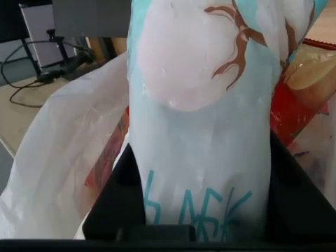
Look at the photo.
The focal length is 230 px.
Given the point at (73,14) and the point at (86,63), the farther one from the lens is the point at (86,63).
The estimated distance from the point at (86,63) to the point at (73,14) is 0.190 m.
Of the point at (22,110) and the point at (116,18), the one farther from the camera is the point at (22,110).
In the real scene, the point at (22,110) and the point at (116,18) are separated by 0.269 m, point to point.
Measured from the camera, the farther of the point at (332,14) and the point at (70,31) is the point at (70,31).
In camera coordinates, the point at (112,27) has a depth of 0.431 m.
